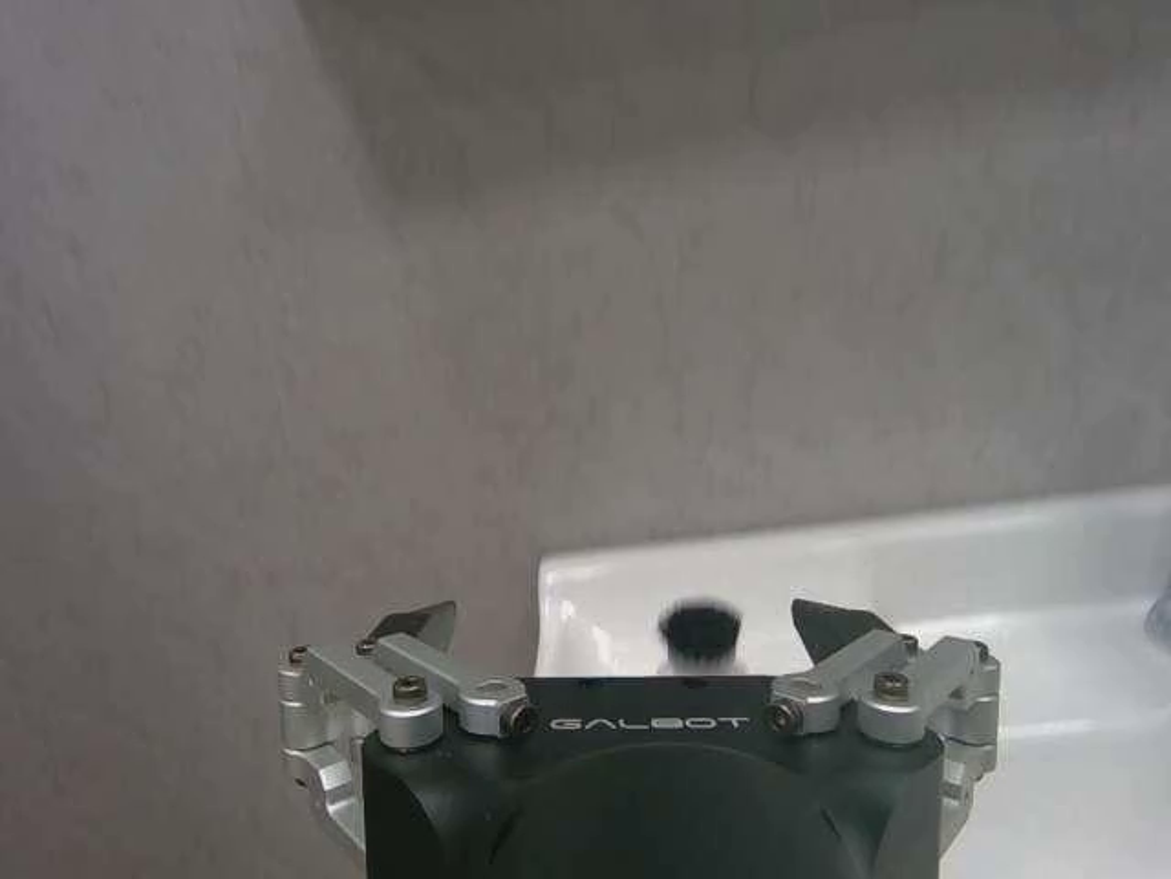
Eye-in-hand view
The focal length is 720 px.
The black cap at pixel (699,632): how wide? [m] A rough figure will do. roughly 0.03 m
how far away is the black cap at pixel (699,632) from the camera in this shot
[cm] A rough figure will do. roughly 27 cm
